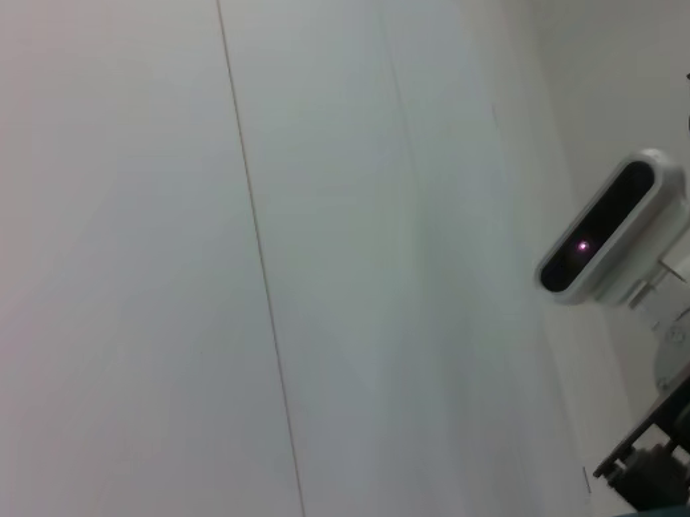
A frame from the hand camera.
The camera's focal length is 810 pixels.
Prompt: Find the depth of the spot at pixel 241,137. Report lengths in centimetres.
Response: It's roughly 76.6 centimetres from the lens.

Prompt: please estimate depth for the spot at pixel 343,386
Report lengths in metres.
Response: It's roughly 0.793 metres from the lens.

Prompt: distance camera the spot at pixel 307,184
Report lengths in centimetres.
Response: The spot at pixel 307,184 sits about 84.4 centimetres away.

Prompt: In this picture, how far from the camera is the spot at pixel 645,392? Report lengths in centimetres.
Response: Around 161.8 centimetres.

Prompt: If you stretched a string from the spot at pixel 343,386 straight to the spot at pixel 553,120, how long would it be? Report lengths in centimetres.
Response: 115.6 centimetres

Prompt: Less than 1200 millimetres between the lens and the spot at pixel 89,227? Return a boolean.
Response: True

